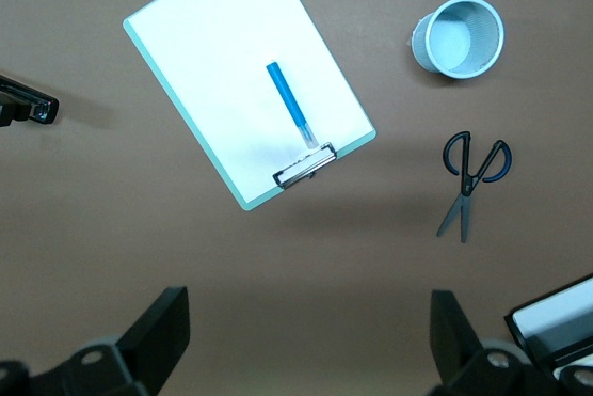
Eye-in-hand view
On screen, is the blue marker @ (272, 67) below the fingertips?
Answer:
No
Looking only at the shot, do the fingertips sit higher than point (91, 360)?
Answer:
Yes
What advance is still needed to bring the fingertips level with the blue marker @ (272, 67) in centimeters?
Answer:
40.5 cm
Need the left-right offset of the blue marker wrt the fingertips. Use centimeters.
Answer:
Left: 7.6 cm
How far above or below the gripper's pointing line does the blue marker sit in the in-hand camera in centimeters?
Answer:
Up: 12.4 cm
